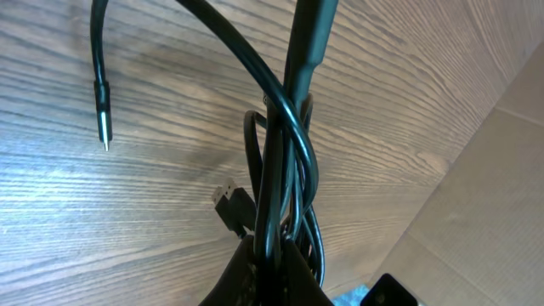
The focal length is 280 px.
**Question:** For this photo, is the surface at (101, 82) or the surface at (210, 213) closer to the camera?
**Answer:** surface at (101, 82)

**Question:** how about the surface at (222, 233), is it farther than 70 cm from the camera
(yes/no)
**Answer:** No

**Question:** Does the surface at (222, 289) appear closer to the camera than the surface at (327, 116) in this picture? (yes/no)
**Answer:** Yes

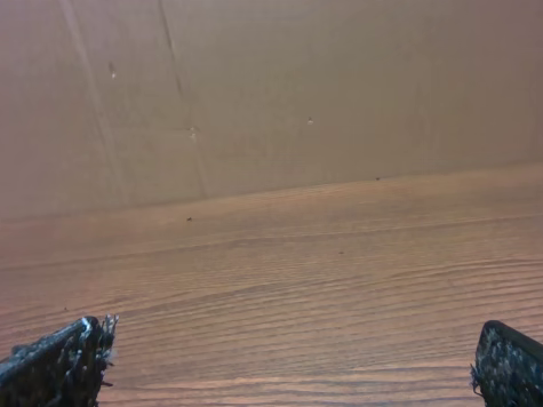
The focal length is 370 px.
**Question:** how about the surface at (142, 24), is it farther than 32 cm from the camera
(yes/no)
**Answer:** Yes

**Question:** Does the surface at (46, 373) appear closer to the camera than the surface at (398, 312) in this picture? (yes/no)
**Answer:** Yes

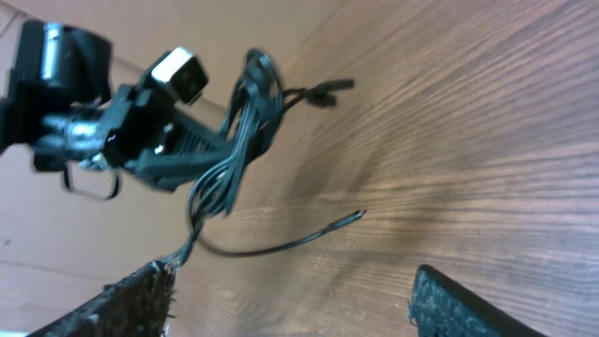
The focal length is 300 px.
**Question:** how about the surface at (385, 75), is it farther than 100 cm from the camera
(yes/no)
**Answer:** No

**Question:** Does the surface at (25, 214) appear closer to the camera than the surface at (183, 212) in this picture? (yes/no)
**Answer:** Yes

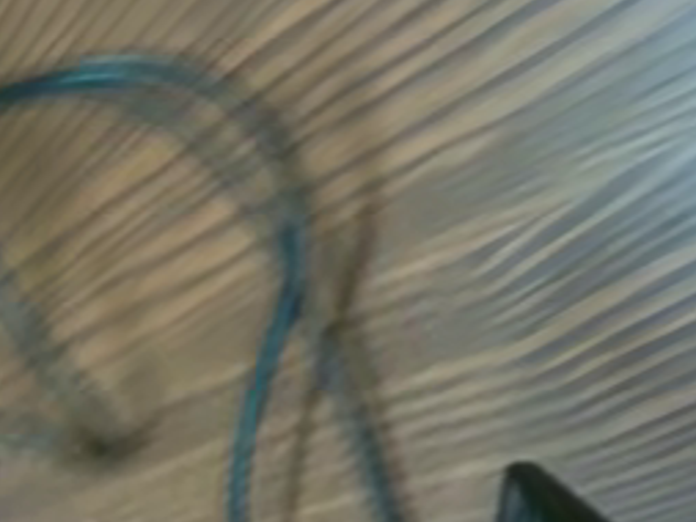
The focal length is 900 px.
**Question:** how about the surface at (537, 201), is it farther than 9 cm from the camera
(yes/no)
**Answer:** Yes

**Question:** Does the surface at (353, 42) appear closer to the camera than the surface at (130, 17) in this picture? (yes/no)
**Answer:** Yes

